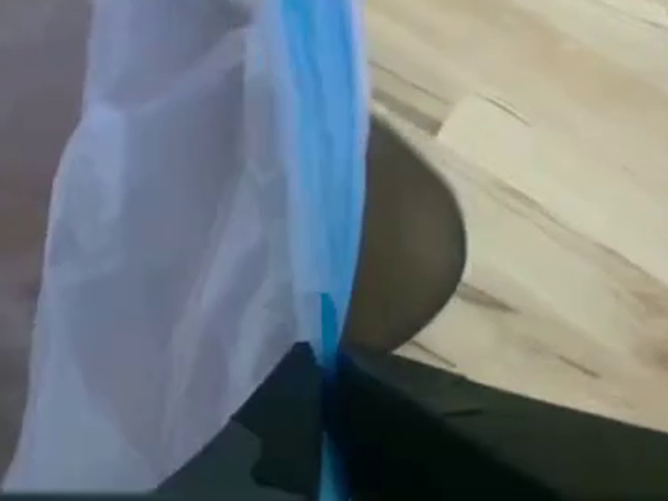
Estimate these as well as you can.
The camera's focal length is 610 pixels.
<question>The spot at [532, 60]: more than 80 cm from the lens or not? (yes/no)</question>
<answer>No</answer>
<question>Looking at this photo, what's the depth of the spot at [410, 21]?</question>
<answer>36.2 cm</answer>
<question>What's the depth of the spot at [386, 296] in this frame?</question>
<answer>35.8 cm</answer>
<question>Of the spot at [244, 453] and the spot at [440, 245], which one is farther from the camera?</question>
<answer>The spot at [440, 245]</answer>
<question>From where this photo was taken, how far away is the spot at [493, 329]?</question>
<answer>35.5 cm</answer>
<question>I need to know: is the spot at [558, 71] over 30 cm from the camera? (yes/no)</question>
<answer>Yes</answer>
